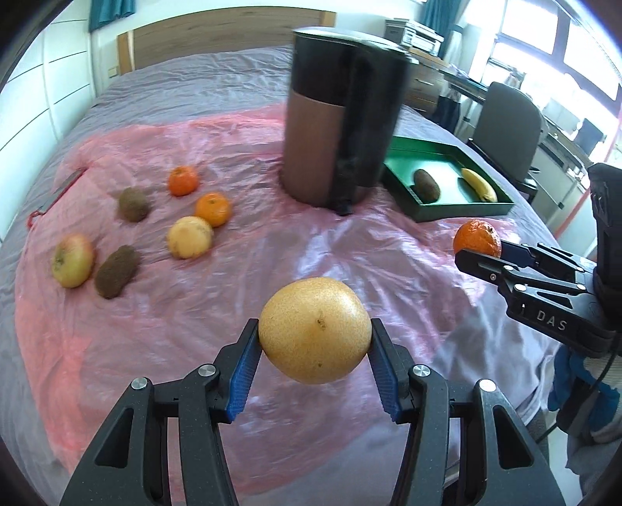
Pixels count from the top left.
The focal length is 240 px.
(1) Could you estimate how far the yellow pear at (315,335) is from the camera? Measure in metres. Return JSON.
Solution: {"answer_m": 0.09}
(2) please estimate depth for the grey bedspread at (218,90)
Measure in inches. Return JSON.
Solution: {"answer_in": 25}
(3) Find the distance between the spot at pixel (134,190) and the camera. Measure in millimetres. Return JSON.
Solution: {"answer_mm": 267}
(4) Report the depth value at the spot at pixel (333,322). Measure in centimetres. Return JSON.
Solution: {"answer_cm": 9}
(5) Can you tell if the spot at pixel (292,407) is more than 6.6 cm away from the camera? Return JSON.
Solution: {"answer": true}
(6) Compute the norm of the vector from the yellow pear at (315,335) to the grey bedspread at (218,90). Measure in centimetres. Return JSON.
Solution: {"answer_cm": 91}
